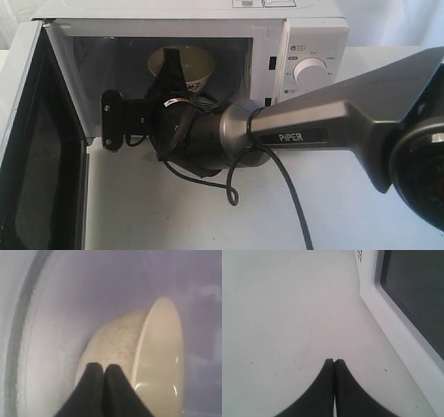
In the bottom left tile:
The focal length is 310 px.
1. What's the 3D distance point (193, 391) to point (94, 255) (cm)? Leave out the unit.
24.4
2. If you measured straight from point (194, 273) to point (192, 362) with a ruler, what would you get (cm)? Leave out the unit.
11.6
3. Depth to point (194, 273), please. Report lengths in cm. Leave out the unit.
40.0
